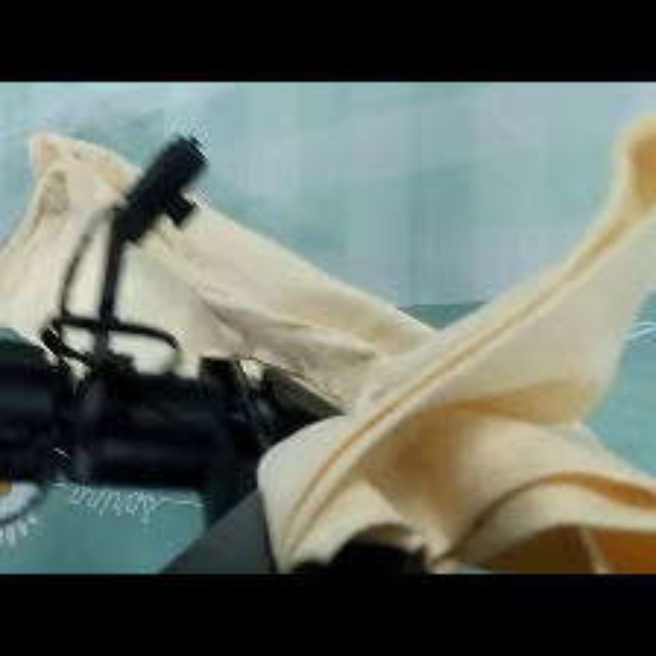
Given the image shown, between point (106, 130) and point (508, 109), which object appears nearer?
point (508, 109)

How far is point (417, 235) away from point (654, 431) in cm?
16.5

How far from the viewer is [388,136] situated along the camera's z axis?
410mm

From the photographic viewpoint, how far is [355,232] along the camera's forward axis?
1.379ft

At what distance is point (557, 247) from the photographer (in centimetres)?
35.5

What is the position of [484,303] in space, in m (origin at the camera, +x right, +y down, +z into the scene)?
(0.111, -0.034, 0.374)

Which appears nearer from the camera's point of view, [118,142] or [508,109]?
[508,109]

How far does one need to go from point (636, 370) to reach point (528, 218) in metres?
0.097

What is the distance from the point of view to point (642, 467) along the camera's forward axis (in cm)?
32.9

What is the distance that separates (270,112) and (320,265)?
0.115 metres

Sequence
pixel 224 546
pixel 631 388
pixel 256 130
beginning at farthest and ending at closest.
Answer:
pixel 256 130 > pixel 631 388 > pixel 224 546

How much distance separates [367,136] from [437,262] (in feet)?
0.310

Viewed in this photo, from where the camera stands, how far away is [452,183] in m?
0.387

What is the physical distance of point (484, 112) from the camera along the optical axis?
14.88 inches

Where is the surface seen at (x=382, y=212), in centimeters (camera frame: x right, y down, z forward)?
(6.0, -9.3, 41.1)

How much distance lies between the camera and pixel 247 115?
0.468 metres

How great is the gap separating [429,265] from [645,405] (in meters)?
0.137

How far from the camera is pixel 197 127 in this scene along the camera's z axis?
1.614 feet

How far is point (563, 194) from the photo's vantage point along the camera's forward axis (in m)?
0.354

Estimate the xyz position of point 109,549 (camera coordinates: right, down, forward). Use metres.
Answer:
(-0.134, 0.142, 0.515)

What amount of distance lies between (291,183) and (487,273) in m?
0.149

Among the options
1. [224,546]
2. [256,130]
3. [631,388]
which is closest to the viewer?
[224,546]
